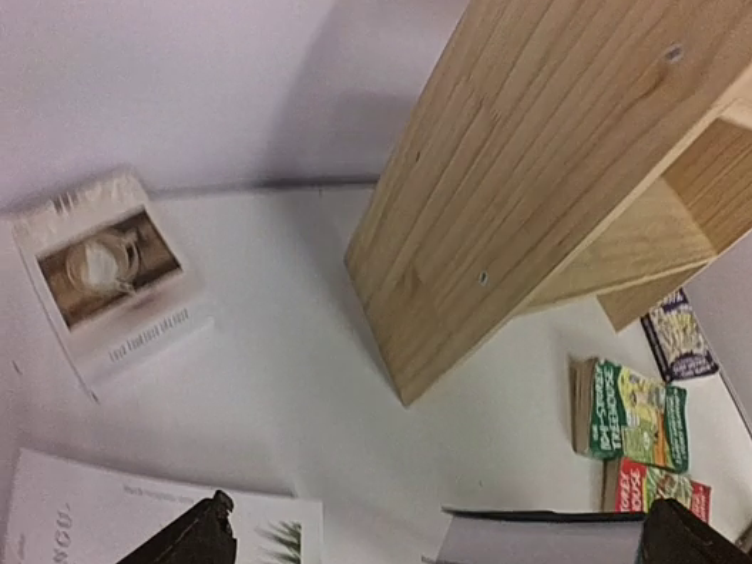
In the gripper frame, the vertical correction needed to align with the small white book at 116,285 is 0.083 m down.
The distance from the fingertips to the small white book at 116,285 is 0.442 m.
